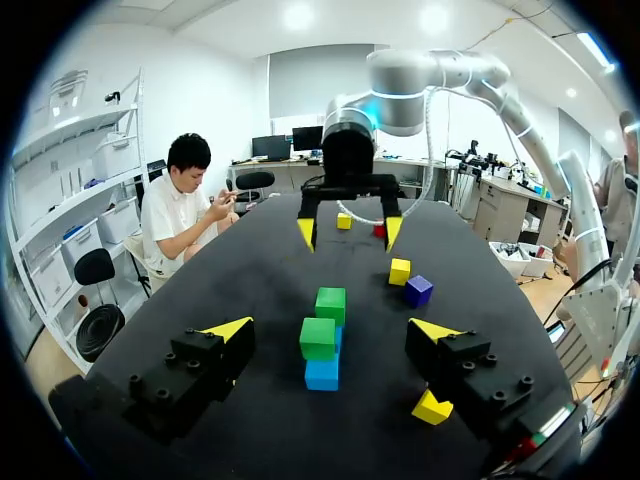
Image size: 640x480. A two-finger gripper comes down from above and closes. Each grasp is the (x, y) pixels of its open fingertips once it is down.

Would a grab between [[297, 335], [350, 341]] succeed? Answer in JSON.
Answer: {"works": true}

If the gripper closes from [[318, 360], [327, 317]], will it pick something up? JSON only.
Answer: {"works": false, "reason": "too_narrow"}

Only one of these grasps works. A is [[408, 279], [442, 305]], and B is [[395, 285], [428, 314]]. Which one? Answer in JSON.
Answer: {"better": "B", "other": "blocked"}

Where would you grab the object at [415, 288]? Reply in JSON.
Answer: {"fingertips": [[390, 299], [439, 292]]}

